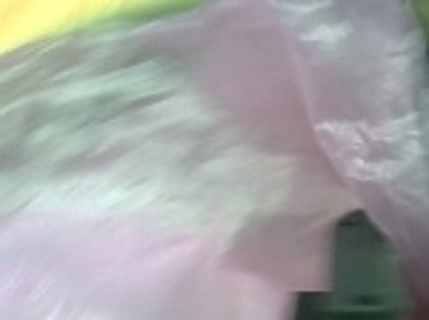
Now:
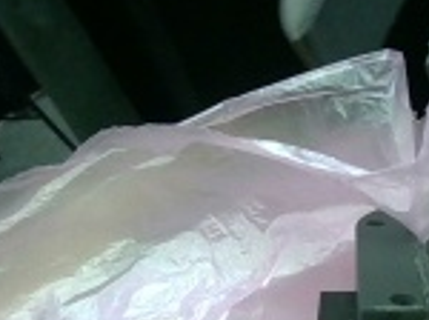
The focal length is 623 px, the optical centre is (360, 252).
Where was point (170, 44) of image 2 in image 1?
out of view
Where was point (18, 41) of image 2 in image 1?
out of view
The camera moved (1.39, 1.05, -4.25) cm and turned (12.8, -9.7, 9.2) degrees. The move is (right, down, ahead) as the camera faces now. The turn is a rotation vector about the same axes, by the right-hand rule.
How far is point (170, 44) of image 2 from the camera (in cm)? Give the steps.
Same point in image 1: out of view, so can't triangulate
Depth ≈ 141.9 cm
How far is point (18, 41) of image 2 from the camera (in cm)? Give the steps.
Same point in image 1: out of view, so can't triangulate
Depth ≈ 137.9 cm
